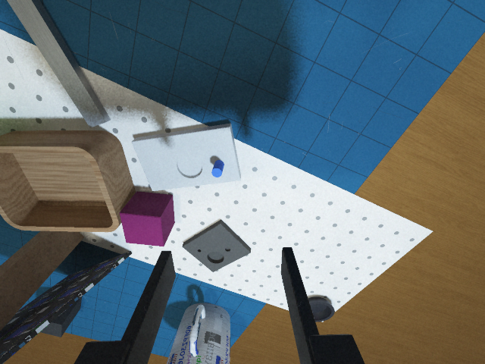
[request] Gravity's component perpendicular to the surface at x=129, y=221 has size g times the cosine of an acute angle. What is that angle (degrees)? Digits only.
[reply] 0
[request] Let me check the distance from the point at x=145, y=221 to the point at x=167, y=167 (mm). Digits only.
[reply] 62
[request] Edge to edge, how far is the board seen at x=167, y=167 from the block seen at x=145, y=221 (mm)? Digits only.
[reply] 10
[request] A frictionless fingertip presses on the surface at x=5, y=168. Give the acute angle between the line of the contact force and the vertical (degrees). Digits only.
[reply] 90
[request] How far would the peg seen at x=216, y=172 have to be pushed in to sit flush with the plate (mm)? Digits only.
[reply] 19
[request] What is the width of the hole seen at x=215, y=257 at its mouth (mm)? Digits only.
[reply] 23
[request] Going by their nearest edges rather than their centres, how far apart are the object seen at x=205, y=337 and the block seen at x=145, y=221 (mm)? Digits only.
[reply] 130
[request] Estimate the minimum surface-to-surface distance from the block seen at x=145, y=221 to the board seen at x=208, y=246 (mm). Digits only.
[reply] 32
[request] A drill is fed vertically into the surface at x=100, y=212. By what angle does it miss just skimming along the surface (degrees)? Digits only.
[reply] 0
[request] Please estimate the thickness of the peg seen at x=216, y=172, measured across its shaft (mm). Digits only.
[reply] 10
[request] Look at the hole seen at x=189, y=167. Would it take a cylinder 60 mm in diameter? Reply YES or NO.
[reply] NO
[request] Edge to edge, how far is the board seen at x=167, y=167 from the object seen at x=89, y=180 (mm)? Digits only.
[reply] 19
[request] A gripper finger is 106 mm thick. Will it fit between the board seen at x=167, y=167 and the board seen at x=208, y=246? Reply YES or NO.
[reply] NO
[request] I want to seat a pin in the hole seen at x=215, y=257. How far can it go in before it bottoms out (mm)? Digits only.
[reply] 6
